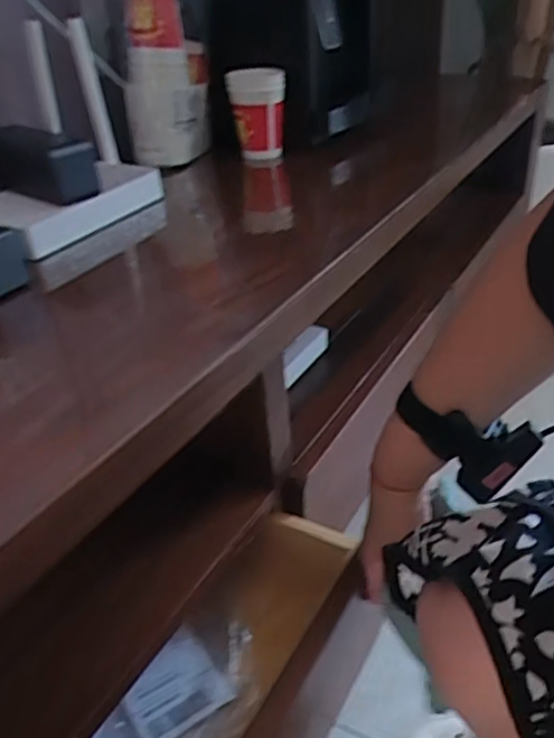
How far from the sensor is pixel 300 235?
100.8cm

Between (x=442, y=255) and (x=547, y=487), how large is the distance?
4.469 feet

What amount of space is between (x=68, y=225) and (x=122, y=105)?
0.984 ft

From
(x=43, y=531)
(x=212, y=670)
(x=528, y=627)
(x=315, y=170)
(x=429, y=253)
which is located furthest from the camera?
(x=429, y=253)

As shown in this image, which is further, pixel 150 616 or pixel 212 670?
pixel 212 670

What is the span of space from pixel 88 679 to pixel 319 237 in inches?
29.29

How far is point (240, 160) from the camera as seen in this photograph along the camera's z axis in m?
0.936

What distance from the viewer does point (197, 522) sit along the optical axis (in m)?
0.586

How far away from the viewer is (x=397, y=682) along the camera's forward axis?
66.4cm

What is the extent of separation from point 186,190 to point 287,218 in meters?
0.164

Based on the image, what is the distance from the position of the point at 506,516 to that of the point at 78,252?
0.497 metres

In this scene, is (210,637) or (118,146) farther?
(118,146)

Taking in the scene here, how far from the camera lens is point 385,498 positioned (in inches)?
18.98

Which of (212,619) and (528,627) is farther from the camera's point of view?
(212,619)

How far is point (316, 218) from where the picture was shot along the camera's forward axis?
1.010 m

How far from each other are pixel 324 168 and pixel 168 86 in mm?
251

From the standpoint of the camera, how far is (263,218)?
970 millimetres

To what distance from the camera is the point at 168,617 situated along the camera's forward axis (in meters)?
0.514

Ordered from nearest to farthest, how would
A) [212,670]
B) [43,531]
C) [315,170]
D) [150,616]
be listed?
[43,531] < [150,616] < [212,670] < [315,170]

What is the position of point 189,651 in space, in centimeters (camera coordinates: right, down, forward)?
(-8.5, 27.7, 60.1)

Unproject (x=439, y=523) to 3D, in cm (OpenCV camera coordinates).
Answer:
(9.2, 8.8, 34.2)

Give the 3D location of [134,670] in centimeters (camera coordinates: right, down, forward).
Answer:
(-11.0, 23.4, 47.8)

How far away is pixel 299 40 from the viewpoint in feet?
2.877
